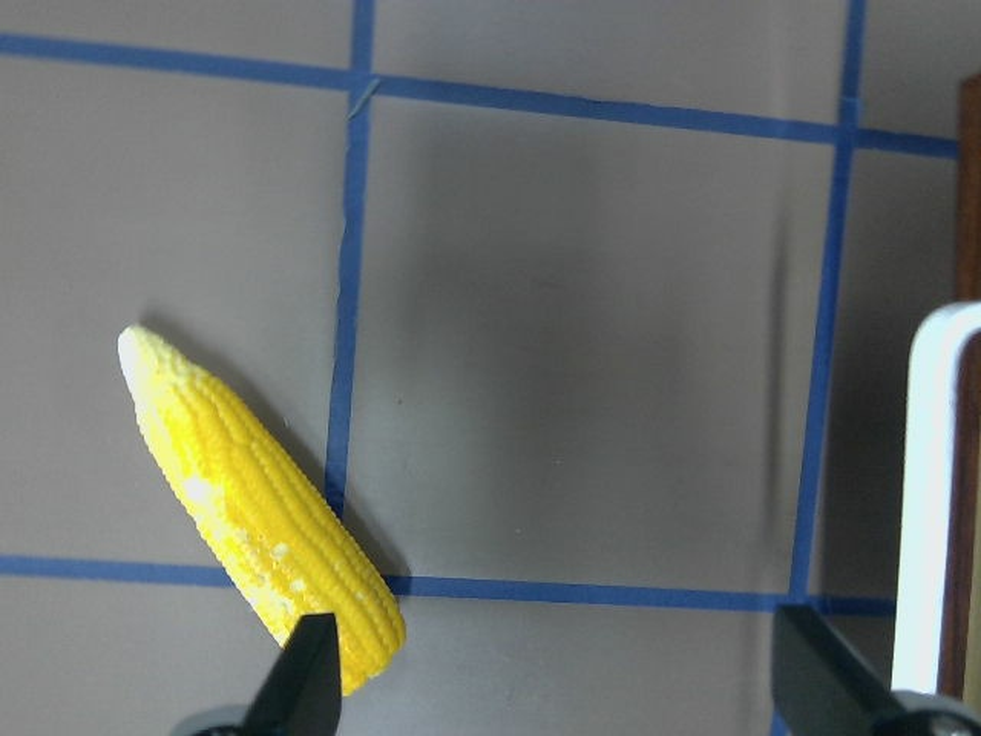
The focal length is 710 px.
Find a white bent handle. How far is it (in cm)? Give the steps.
Position in the image: (952, 325)
Opposite edges: (903, 688), (950, 305)
Size in the image = sqrt((950 - 903)**2 + (688 - 305)**2) = 386 px
True size ~ 12.6 cm
Depth = focal length * true size / size in the image = 710 * 12.6 / 386 = 23.2 cm
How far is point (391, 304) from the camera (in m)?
0.344
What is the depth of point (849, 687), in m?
0.113
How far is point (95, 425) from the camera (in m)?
0.333
